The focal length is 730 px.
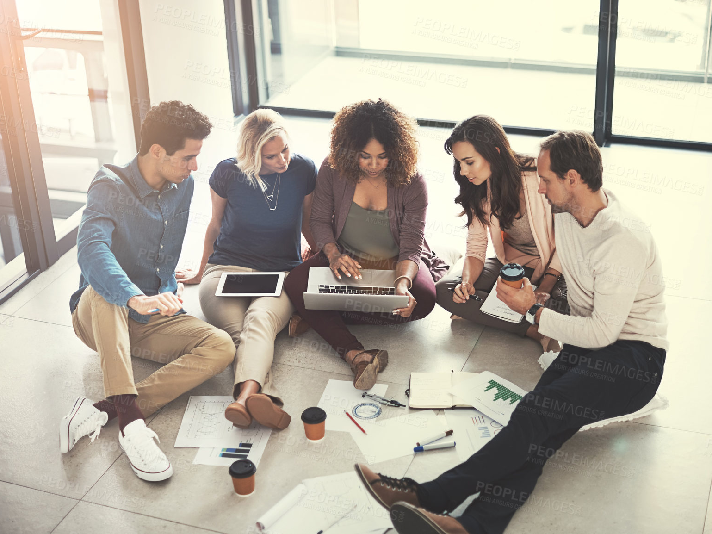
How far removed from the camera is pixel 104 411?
280 cm

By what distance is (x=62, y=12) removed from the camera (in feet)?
13.5

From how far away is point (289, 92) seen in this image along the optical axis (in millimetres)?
6336

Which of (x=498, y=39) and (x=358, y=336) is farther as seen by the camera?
(x=498, y=39)

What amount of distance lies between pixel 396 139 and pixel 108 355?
57.9 inches

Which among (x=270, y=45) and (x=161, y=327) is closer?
(x=161, y=327)

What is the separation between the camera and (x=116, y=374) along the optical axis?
8.92 ft

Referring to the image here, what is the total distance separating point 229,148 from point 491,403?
10.2ft

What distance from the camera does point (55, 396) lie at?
9.92 feet

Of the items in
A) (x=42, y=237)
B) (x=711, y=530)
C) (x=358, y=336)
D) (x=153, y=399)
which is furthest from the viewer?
(x=42, y=237)

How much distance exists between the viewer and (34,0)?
12.6 ft

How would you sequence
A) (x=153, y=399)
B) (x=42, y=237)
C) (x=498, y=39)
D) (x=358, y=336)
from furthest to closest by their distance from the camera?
(x=498, y=39) → (x=42, y=237) → (x=358, y=336) → (x=153, y=399)

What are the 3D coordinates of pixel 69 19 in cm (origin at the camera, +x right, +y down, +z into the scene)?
(-165, -142, 421)

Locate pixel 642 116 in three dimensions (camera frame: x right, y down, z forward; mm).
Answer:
(2154, -1129, 5430)

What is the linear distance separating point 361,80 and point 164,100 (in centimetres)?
194

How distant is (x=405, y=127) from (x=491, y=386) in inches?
46.5

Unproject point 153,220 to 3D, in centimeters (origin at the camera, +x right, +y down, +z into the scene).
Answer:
(-85, -20, 308)

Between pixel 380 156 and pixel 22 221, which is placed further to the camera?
pixel 22 221

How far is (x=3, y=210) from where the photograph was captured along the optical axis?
12.6 feet

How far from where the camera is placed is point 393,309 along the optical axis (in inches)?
122

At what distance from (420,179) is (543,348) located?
0.94m

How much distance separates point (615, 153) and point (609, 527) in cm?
366

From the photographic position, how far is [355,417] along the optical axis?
112 inches
